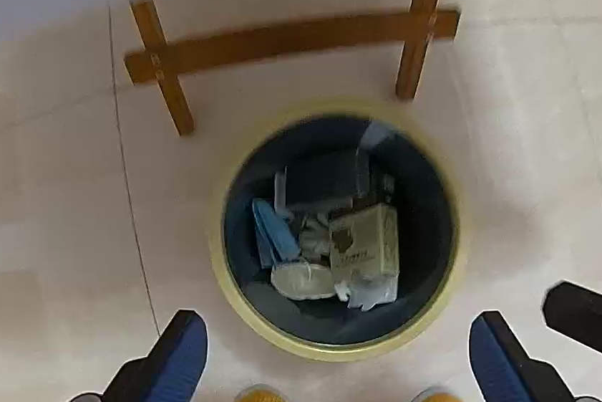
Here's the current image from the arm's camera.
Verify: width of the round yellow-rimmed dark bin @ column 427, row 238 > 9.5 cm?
yes
